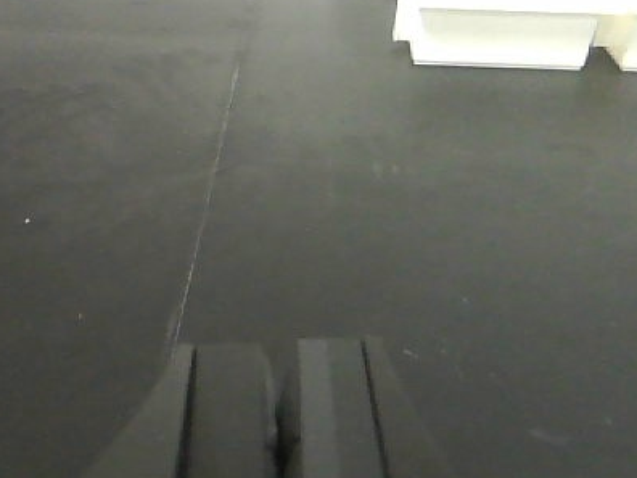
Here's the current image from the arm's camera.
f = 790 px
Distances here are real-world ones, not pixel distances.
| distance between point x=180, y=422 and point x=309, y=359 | 19 millimetres |
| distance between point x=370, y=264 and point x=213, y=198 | 103 millimetres |
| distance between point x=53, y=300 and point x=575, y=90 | 405 millimetres |
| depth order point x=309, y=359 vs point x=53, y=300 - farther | point x=53, y=300 |
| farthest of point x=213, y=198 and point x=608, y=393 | point x=213, y=198 |
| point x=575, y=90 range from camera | 588 millimetres |
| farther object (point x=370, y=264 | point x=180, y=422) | point x=370, y=264 |
